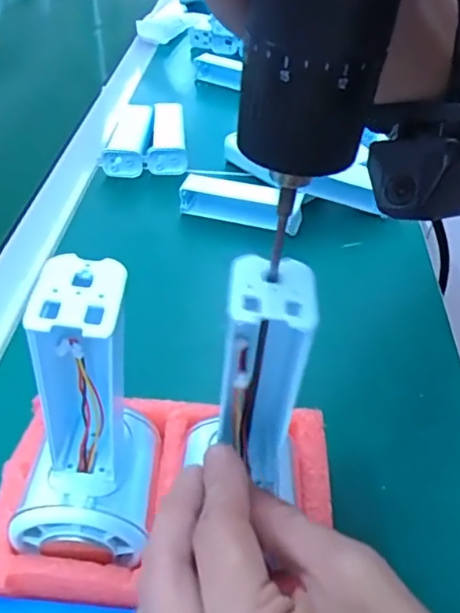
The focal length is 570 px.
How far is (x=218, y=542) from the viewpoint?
15.9 cm

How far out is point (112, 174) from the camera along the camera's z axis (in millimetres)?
537

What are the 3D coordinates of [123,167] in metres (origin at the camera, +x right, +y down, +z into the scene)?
(-0.101, -0.132, 0.530)

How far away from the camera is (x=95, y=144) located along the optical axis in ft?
2.654

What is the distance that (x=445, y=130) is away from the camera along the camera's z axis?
8.00 inches

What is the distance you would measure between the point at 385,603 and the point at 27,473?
0.168 meters

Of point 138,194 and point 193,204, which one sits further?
point 138,194

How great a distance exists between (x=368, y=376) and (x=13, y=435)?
223 millimetres

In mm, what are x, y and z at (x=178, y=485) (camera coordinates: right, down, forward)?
(-17, 60, 193)

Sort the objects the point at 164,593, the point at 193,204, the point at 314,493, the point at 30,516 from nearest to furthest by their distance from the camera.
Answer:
the point at 164,593 < the point at 30,516 < the point at 314,493 < the point at 193,204

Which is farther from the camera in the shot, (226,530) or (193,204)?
(193,204)

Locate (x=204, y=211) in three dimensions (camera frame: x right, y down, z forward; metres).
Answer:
(-0.022, -0.082, 0.482)

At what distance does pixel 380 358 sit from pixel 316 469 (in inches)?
3.58

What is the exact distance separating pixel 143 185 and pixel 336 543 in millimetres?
425

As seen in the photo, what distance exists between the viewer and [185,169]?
54.1 cm

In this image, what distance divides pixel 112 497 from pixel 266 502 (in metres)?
0.069

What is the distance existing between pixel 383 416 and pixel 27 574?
0.642ft

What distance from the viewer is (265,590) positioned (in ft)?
0.484

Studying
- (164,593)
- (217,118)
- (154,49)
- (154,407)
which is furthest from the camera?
(154,49)

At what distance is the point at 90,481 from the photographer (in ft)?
0.747

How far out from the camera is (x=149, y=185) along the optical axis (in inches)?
21.28

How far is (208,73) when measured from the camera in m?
0.712
